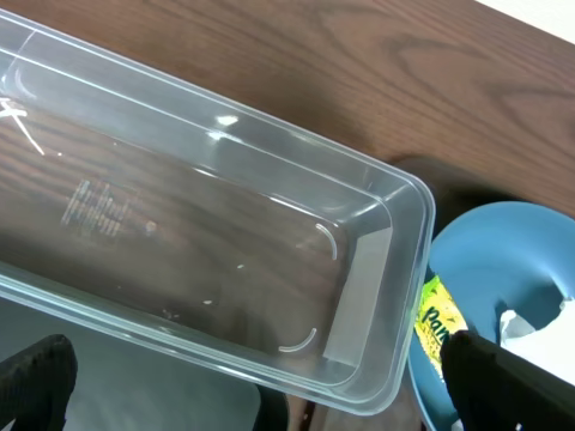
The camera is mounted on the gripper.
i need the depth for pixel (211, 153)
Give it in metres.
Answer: 0.268m
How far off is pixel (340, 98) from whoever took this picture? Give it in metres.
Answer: 0.346m
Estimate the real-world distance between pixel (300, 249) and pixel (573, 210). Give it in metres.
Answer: 0.268m
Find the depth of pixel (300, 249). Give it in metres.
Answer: 0.300m
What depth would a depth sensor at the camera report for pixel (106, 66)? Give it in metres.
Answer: 0.204m
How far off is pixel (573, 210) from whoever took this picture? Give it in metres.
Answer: 0.377m
